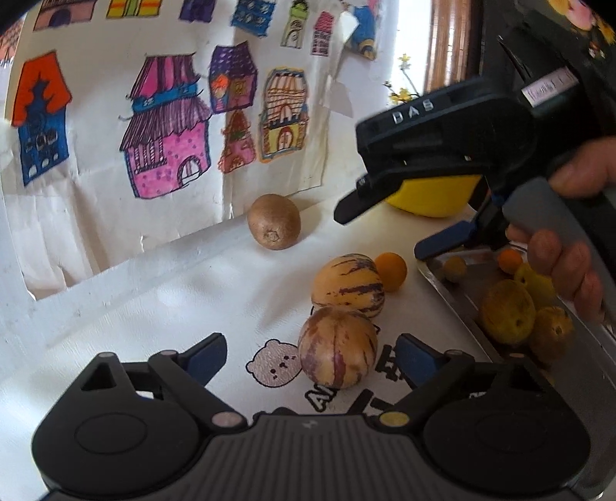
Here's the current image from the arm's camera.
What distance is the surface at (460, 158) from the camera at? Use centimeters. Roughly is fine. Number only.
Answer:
11
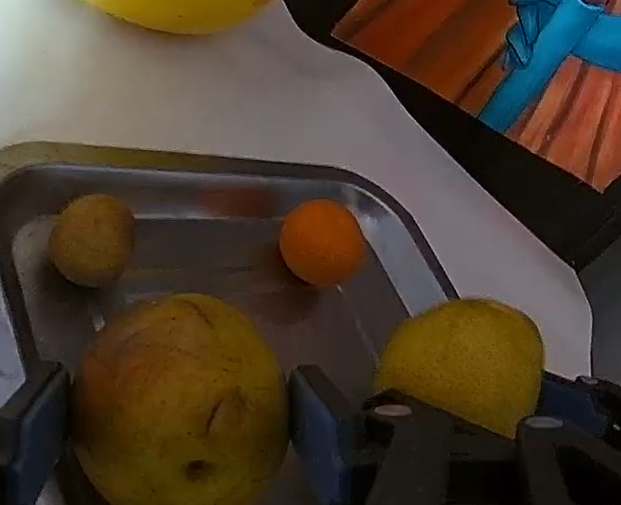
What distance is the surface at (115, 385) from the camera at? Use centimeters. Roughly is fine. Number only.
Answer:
14
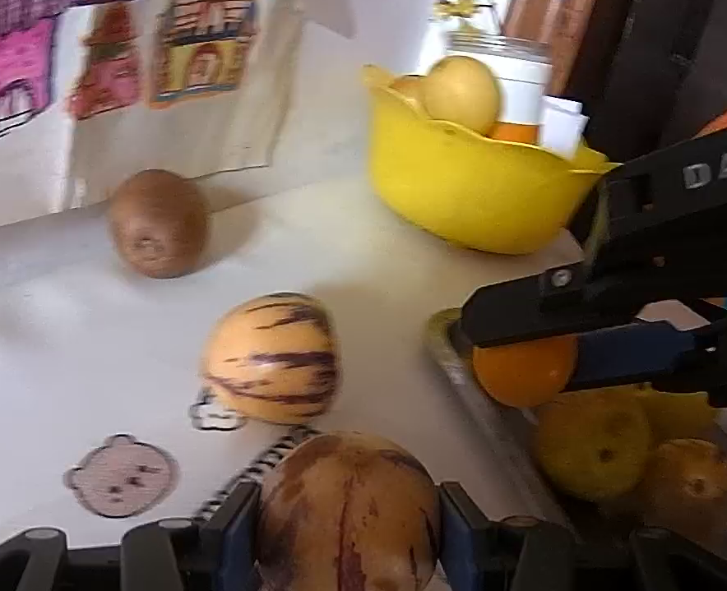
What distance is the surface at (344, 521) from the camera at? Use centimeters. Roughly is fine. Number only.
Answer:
12
